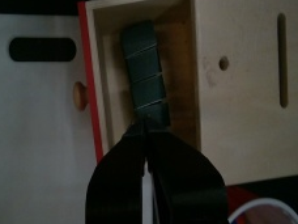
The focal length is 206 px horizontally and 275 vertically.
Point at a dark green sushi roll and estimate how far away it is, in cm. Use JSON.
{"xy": [145, 60], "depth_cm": 22.8}
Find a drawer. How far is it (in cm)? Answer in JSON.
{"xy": [182, 80], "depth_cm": 27.5}
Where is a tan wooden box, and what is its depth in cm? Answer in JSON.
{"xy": [246, 54], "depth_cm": 17.7}
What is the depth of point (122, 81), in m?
0.265
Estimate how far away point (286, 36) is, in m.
0.183
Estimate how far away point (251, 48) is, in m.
0.177
